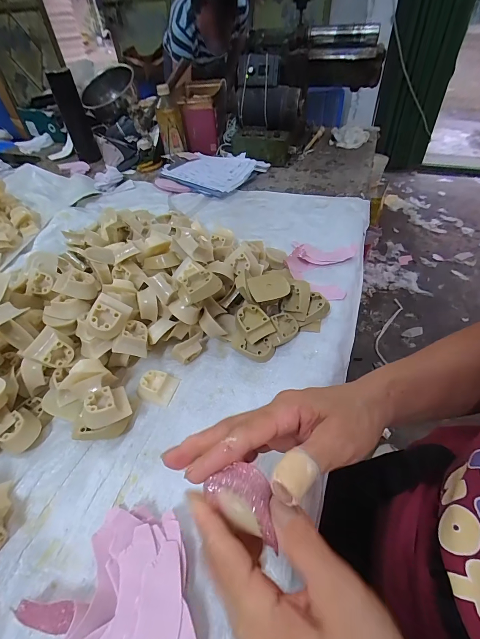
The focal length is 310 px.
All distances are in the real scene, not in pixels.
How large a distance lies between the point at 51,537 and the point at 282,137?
2.976ft

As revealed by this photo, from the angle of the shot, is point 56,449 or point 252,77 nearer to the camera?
point 56,449

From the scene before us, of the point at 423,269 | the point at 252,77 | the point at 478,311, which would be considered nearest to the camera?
the point at 252,77

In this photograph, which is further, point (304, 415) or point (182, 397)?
point (182, 397)

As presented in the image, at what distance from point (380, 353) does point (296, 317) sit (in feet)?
3.115

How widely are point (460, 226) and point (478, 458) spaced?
2.117 m

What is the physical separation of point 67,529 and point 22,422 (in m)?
0.123

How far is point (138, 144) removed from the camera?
916 mm

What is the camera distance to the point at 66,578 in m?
0.277

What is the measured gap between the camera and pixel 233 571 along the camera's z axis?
0.166 metres

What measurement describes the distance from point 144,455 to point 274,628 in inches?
9.13

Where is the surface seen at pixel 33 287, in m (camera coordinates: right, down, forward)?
(-0.277, -0.043, 0.417)

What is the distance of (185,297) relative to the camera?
0.386 meters

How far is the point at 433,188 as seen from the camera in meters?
2.130

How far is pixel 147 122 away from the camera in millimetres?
906

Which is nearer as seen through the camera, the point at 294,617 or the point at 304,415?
the point at 294,617

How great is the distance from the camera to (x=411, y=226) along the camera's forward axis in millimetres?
1831

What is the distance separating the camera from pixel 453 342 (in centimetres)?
28.7

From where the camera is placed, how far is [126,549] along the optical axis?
27.0 centimetres

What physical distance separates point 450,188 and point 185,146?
2.070 metres

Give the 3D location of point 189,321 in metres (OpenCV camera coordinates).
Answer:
(-0.064, 0.003, 0.394)

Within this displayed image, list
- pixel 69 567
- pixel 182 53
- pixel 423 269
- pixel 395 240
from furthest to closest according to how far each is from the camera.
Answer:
pixel 395 240 > pixel 423 269 > pixel 182 53 > pixel 69 567

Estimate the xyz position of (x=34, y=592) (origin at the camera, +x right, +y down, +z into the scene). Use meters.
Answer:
(-0.180, 0.239, 0.272)
